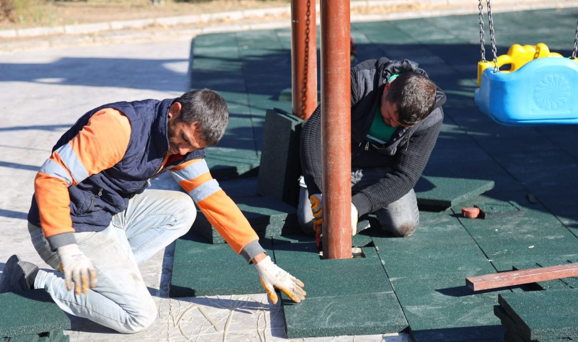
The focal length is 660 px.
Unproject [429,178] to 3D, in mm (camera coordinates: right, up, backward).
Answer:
(1137, -57, -5336)

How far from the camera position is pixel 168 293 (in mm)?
3934

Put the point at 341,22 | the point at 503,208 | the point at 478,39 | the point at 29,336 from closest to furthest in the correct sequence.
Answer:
1. the point at 29,336
2. the point at 341,22
3. the point at 503,208
4. the point at 478,39

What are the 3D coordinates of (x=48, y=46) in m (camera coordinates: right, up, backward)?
(-4.41, 2.27, -12.07)

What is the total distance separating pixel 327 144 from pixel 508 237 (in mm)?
1547

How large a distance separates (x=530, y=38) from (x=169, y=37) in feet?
21.2

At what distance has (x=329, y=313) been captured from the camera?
3.56 metres

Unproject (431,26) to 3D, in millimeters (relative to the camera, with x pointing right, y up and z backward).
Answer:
(2627, 2676, -12195)

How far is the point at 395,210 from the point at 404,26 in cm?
857

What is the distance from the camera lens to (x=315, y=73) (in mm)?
5199

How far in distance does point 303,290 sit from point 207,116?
115 centimetres

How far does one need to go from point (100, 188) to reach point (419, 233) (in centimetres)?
226

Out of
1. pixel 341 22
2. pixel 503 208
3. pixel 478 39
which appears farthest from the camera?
pixel 478 39

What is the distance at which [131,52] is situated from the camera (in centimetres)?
1148

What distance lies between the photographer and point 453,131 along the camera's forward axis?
679 centimetres

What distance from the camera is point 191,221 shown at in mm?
3996

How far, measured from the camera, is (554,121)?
3.99 m

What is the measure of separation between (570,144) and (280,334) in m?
4.00

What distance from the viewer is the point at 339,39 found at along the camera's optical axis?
3.66 meters

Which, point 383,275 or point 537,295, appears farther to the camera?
point 383,275

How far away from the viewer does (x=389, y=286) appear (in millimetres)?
3814

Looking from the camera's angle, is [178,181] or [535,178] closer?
[178,181]
